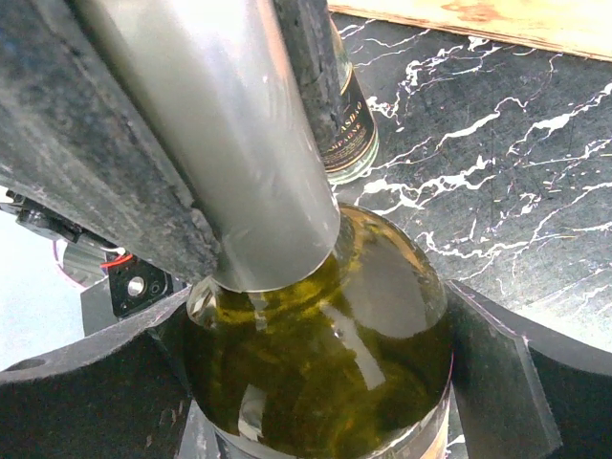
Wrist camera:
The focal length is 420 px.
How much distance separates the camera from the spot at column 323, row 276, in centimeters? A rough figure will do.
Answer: Roughly 8 cm.
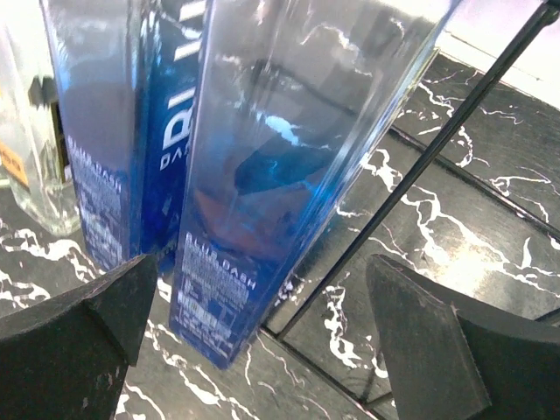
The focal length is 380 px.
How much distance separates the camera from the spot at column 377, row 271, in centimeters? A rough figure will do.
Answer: Roughly 14 cm.
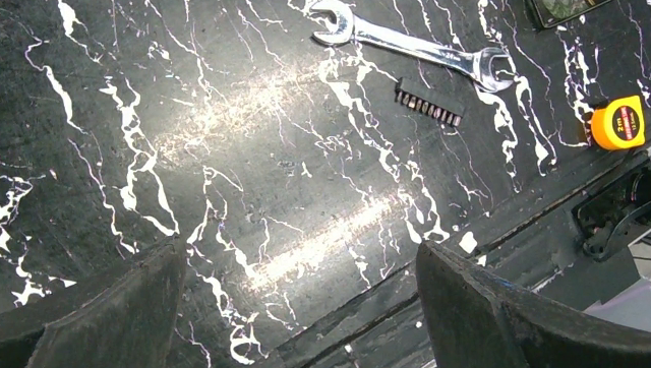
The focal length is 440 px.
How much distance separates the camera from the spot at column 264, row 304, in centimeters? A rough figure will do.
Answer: Roughly 40 cm.
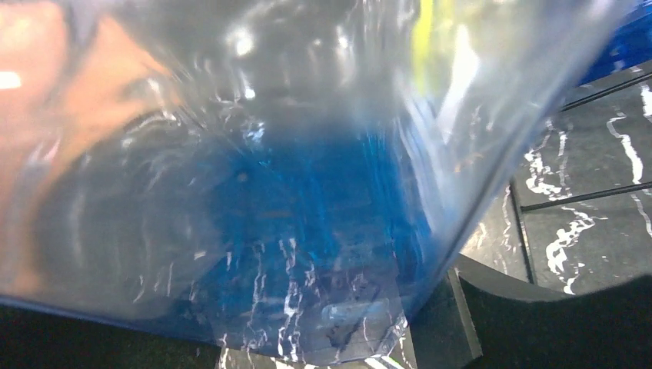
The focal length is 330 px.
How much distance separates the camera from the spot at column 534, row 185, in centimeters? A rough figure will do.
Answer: Roughly 34 cm.
